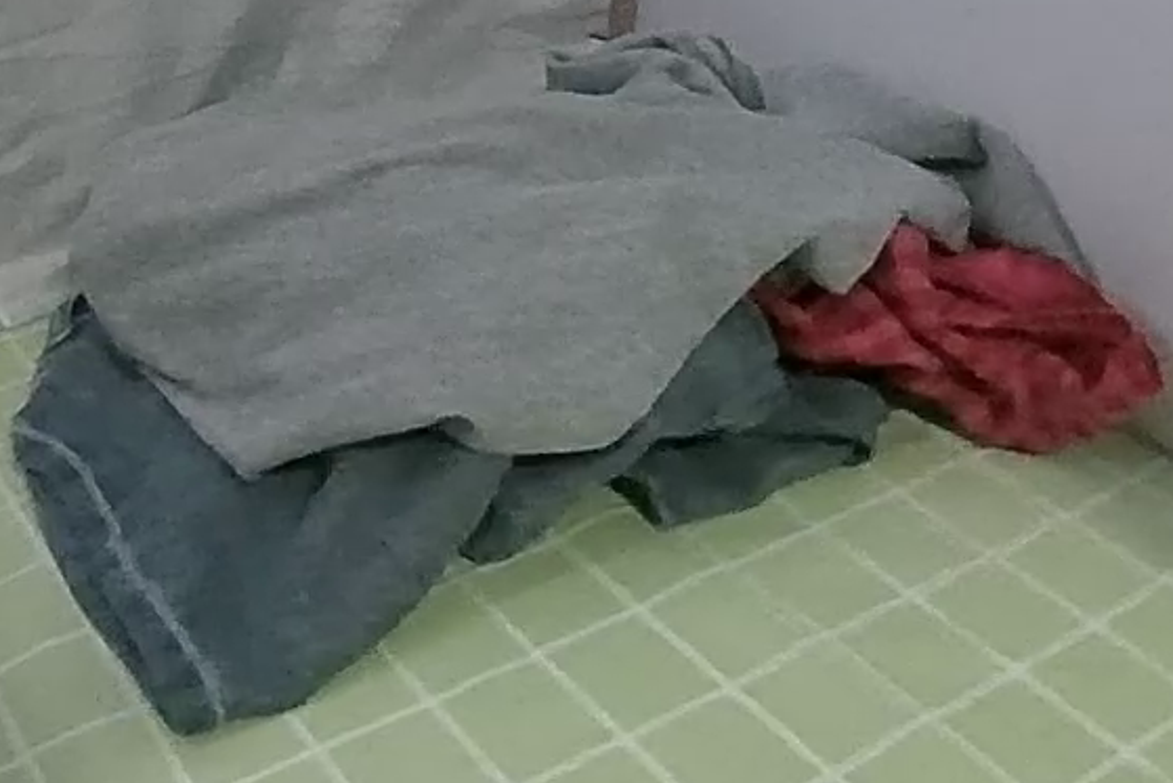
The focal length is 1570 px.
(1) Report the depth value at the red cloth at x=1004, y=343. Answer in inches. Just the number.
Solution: 21.0
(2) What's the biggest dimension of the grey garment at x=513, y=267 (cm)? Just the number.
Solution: 31.5
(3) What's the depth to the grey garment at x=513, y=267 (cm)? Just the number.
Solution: 47.8
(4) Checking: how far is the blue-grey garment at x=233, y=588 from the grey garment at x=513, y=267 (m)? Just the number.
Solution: 0.130
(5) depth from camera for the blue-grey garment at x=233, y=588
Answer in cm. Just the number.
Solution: 46.6
